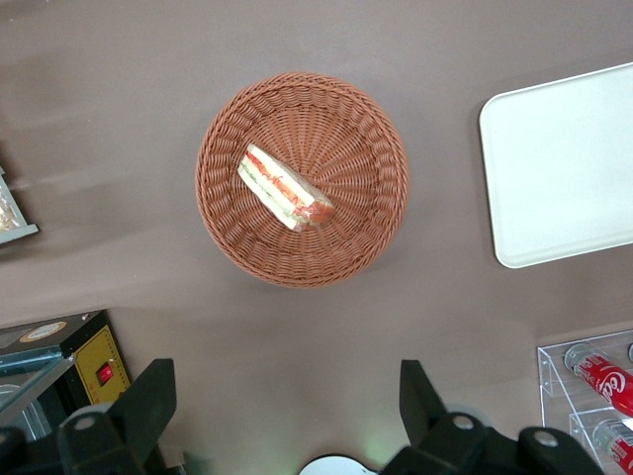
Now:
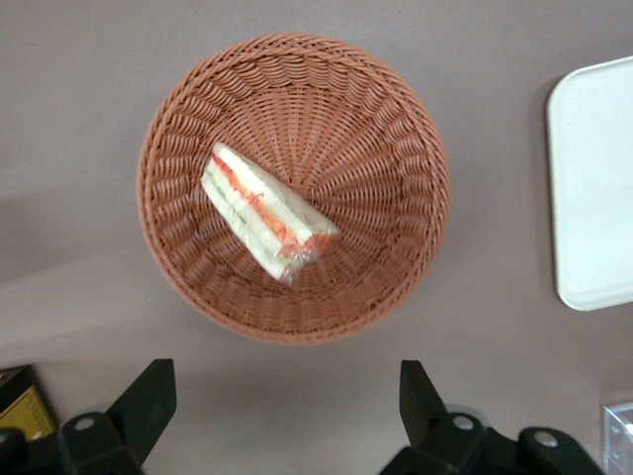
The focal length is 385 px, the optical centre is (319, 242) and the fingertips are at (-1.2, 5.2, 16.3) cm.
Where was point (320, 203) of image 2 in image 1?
[320, 187]
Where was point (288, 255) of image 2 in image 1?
[299, 214]
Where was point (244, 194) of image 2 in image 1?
[269, 177]
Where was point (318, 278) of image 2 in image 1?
[319, 242]
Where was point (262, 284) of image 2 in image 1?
[278, 247]
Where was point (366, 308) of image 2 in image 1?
[353, 261]
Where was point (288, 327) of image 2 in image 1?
[297, 275]
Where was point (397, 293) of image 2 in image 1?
[374, 250]
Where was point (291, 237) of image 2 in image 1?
[301, 202]
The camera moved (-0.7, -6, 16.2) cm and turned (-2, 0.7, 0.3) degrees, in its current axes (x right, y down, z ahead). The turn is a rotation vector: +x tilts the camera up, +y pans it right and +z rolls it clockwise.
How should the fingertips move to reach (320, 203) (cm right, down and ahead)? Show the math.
Same point in image 1: (320, 187)
Lens distortion: small
Corrected for the turn = (320, 187) rotated by (2, -0.7, -0.3) degrees = (315, 173)
Parallax in y = 173 - 203 = -30 px
Pixels from centre = 173 - 242 = -69 px
Depth = (focal length × move down - pixels from centre × move ahead) / parallax = (385 × (-6) - (-69) × 16.2) / (-30) = (-2310 - (-1117.8)) / (-30) = -1192.2 / (-30) = 39.7 cm
Right of the camera = (x - centre x) × depth / focal length = (320 - 319) × 39.7 / 385 = 0.1 cm
Down from the camera = (y - centre y) × depth / focal length = (203 - 242) × 39.7 / 385 = -4.0 cm
From the fingertips = (right, down, depth) - fingertips = (0.1, -4.0, 39.7) - (-1.2, 5.2, 16.3) = (1.3, -9.2, 23.4) cm
Between the fingers? no
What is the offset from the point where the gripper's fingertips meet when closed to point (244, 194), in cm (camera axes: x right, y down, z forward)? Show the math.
Same point in image 1: (269, 177)
Lens distortion: small
Corrected for the turn = (269, 177) rotated by (2, -0.7, -0.3) degrees = (263, 163)
Parallax in y = 163 - 194 = -31 px
Pixels from centre = 163 - 242 = -79 px
Depth = (focal length × move down - pixels from centre × move ahead) / parallax = (385 × (-6) - (-79) × 16.2) / (-31) = (-2310 - (-1279.8)) / (-31) = -1030.2 / (-31) = 33.2 cm
Right of the camera = (x - centre x) × depth / focal length = (244 - 319) × 33.2 / 385 = -6.5 cm
Down from the camera = (y - centre y) × depth / focal length = (194 - 242) × 33.2 / 385 = -4.1 cm
From the fingertips = (right, down, depth) - fingertips = (-6.5, -4.1, 33.2) - (-1.2, 5.2, 16.3) = (-5.3, -9.3, 16.9) cm
Between the fingers? no
